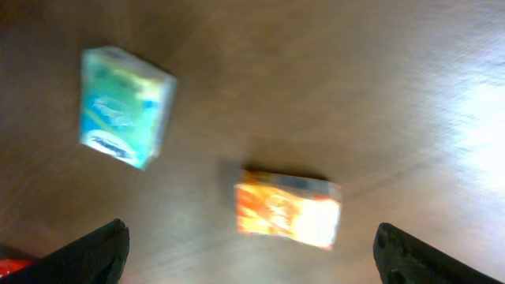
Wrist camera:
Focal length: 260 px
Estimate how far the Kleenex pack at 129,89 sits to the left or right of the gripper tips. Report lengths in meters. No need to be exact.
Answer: left by 0.08
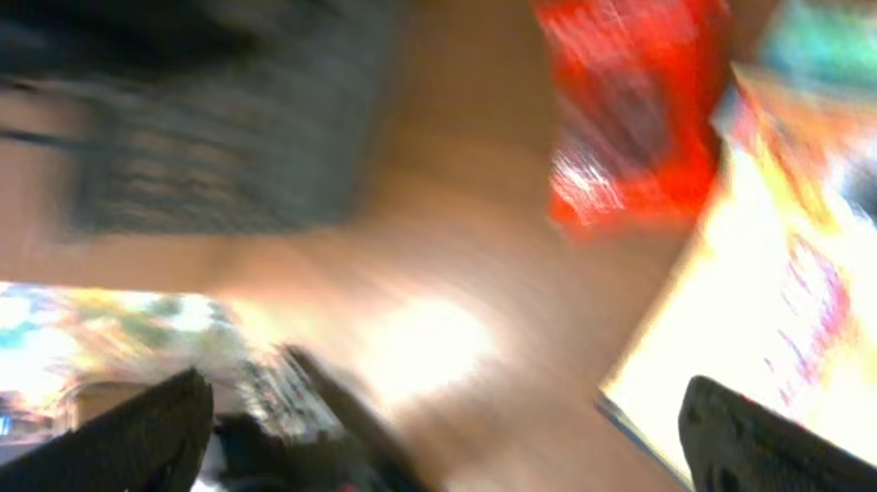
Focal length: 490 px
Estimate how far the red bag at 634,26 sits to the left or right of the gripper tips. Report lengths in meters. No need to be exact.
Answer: right by 0.12
